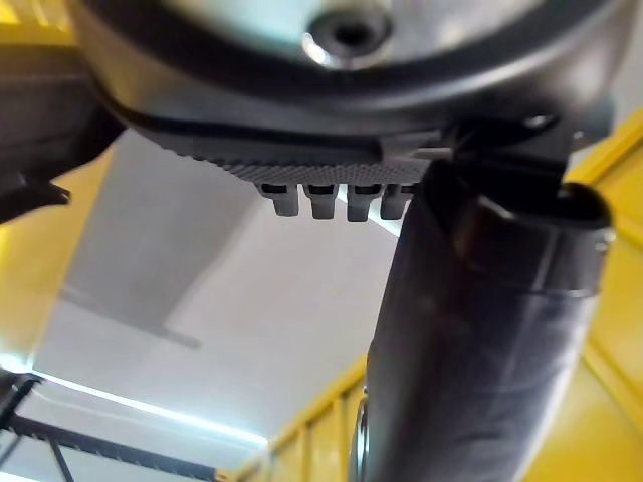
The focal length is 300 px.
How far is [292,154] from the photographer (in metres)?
0.060

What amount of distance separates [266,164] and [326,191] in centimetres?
7.0

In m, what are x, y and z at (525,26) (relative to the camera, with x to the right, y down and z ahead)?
(0.025, -0.030, 0.038)

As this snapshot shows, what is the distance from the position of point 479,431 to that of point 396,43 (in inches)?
2.53

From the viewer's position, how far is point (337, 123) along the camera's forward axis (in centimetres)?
4.9

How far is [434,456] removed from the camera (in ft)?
0.190

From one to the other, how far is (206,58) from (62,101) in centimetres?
28.9

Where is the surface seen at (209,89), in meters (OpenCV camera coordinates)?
(-0.019, -0.025, 0.045)

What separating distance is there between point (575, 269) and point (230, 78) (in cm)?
5.7

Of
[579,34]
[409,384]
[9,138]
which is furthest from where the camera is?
[9,138]

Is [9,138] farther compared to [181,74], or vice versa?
[9,138]

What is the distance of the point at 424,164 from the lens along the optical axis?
6.4 centimetres

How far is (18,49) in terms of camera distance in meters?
0.188

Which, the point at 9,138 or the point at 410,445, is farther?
the point at 9,138

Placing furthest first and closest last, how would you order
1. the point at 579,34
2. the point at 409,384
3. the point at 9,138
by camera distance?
the point at 9,138
the point at 409,384
the point at 579,34

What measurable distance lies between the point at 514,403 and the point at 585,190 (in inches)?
1.51

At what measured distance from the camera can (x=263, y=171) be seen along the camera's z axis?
74 mm

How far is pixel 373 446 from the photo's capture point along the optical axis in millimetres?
73

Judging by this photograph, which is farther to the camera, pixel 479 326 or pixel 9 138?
pixel 9 138

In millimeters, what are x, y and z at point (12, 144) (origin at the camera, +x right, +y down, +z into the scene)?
(-234, -83, 210)

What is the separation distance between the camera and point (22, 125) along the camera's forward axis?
0.686 feet

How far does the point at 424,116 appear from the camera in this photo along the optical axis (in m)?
0.048

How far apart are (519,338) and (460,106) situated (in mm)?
37
